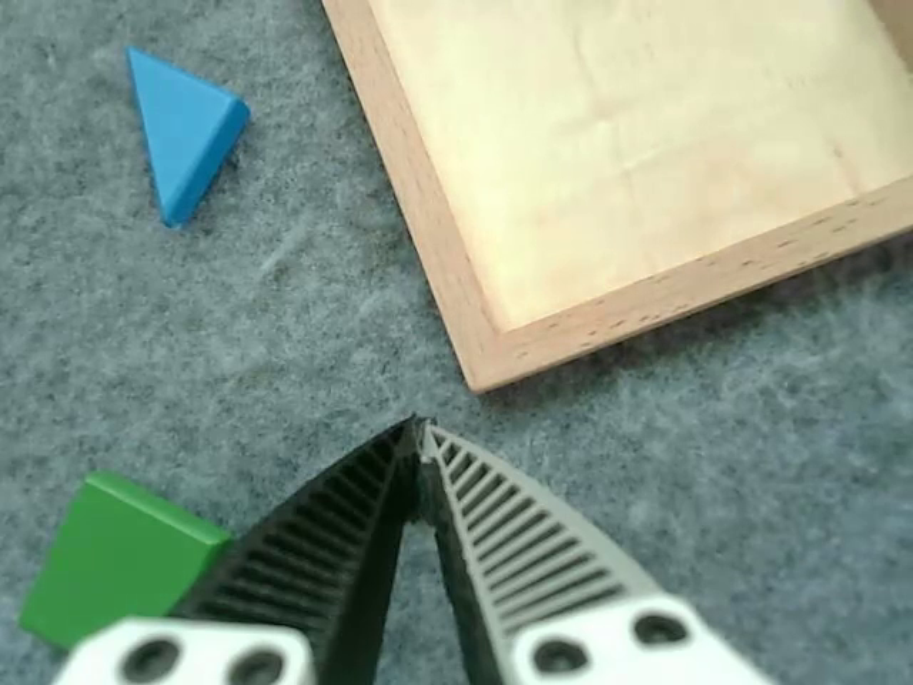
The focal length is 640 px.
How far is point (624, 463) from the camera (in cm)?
13.2
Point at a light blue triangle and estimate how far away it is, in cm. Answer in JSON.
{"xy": [181, 124], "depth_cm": 15.0}
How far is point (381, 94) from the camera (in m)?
0.147
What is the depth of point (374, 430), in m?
0.141
